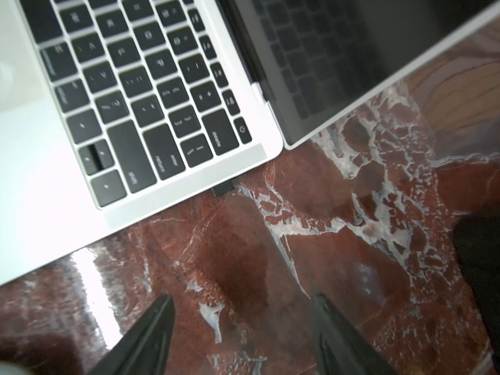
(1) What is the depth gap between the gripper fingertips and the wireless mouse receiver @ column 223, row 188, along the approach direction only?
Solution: 2.5 in
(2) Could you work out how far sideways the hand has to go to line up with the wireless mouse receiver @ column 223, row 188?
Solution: Left: 0.5 in
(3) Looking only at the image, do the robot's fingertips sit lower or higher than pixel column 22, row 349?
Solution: Higher
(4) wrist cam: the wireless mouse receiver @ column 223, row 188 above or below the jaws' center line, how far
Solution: Up: 0.9 in
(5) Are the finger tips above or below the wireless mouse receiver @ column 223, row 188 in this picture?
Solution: Below
